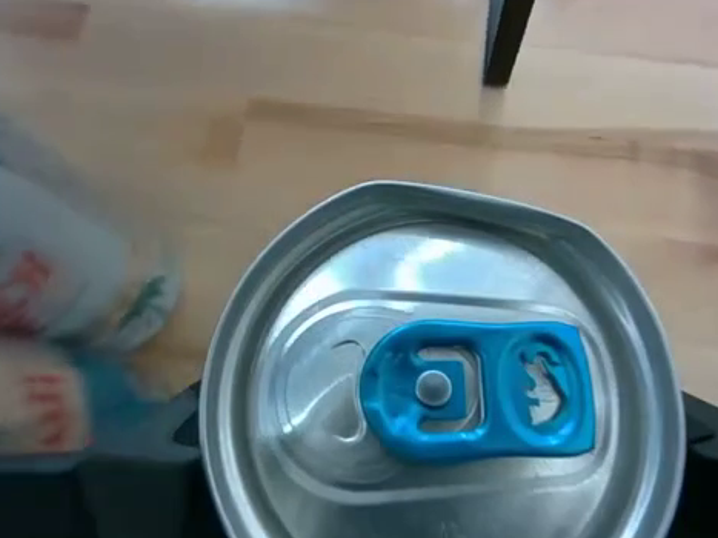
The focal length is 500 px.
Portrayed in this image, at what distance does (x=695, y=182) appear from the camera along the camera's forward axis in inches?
8.43

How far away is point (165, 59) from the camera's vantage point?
0.268 meters

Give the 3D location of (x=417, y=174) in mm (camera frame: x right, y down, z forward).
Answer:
(27, -44, 230)

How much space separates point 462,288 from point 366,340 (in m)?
0.015

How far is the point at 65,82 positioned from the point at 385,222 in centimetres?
27.7

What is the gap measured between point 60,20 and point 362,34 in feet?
0.577

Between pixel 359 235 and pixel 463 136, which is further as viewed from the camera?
pixel 463 136

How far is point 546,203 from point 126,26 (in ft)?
0.807

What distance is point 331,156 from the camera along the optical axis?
238 millimetres

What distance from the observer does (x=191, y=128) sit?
25.2 centimetres

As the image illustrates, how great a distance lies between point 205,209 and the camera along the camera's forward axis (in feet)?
0.779

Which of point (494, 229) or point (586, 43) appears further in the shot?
point (586, 43)

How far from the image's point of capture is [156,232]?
0.237m

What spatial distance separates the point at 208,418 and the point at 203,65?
24.6 cm

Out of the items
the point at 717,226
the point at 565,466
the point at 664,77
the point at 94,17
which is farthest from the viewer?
the point at 94,17

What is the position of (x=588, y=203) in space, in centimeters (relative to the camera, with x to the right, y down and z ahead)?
(10.2, -2.9, 21.7)

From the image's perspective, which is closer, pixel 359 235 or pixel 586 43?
pixel 359 235

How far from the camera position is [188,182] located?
24.3 cm

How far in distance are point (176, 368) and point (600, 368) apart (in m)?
0.190

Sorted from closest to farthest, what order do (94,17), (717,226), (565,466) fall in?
(565,466)
(717,226)
(94,17)

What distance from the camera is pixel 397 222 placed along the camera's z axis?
6.9 cm

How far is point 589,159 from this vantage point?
0.223m

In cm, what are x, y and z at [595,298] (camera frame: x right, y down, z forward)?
(3.2, 0.4, 6.5)
